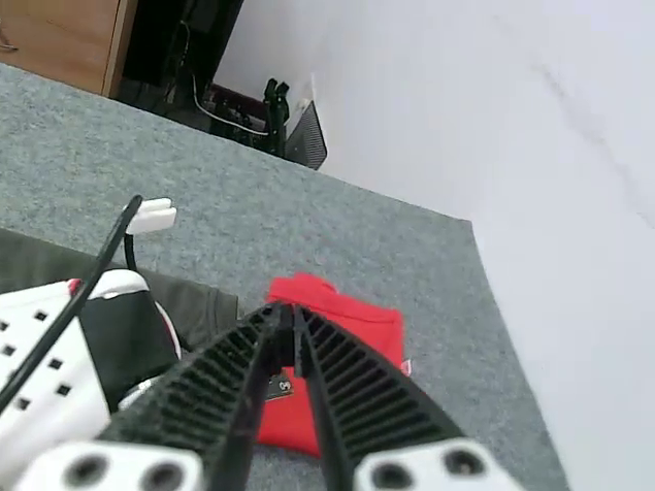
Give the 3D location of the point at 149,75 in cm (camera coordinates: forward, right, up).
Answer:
(152.3, -58.2, 55.4)

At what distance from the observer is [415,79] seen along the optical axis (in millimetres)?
1033

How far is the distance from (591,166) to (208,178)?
1.568 feet

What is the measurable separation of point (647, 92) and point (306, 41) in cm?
128.1

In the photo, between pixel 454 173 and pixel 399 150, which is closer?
pixel 454 173

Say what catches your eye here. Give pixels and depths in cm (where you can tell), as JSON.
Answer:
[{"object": "wooden cabinet", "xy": [60, 43], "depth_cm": 96.9}, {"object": "red shirt", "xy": [352, 327]}]

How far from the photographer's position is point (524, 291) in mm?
660

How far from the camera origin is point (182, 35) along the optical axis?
145.5 cm

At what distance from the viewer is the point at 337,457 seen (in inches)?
3.32

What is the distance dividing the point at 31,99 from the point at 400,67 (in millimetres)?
824

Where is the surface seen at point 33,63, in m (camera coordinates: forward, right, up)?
(0.988, -0.626, 0.388)

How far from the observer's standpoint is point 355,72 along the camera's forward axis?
134.5cm

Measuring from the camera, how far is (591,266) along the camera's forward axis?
0.577m

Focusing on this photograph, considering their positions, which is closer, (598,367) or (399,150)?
(598,367)

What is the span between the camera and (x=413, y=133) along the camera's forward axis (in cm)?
100.5

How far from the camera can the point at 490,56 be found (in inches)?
32.09

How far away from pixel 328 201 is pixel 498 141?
1.035 feet

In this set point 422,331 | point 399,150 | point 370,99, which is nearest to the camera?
point 422,331
